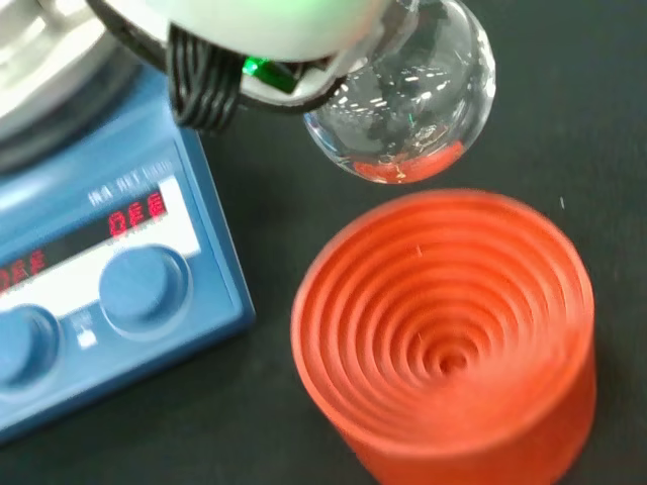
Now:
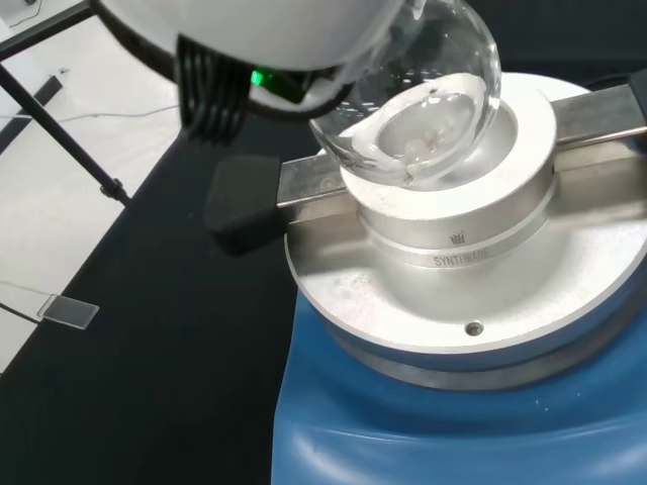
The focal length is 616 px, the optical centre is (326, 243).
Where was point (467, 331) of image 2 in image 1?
out of view
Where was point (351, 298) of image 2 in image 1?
out of view
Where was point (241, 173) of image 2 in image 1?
out of view
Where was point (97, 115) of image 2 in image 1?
out of view
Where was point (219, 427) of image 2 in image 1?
out of view
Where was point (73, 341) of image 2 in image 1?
out of view
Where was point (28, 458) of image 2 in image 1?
out of view
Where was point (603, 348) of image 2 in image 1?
[110, 112]
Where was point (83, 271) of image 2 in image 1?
out of view
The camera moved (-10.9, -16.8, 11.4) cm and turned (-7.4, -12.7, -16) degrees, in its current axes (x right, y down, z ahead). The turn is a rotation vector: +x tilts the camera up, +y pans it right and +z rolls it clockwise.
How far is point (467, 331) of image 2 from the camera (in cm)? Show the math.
Match in image 1: out of view, so can't triangulate
Depth ~ 20.6 cm
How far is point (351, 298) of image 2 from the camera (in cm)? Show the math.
Match in image 1: out of view, so can't triangulate
Depth ~ 22.8 cm
